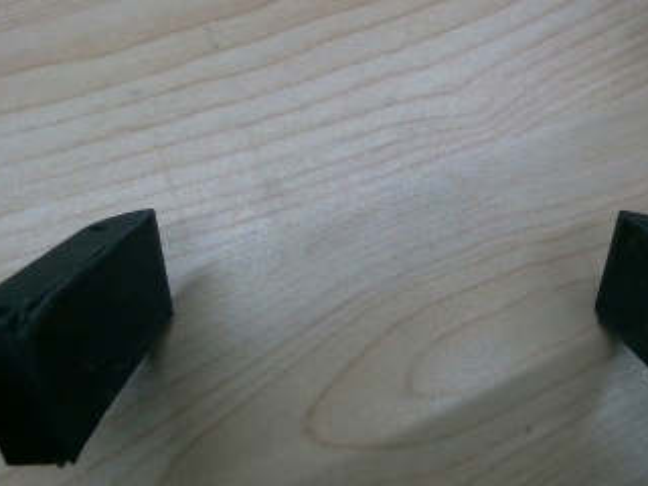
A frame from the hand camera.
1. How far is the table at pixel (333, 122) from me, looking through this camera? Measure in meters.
0.117 meters
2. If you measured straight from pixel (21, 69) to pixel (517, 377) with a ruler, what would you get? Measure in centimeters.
14.8 centimeters
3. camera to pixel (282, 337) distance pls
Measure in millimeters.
100 millimeters
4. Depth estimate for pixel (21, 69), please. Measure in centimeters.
12.3 centimeters
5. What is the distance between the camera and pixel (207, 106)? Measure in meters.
0.119 meters
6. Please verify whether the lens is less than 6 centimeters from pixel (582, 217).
No
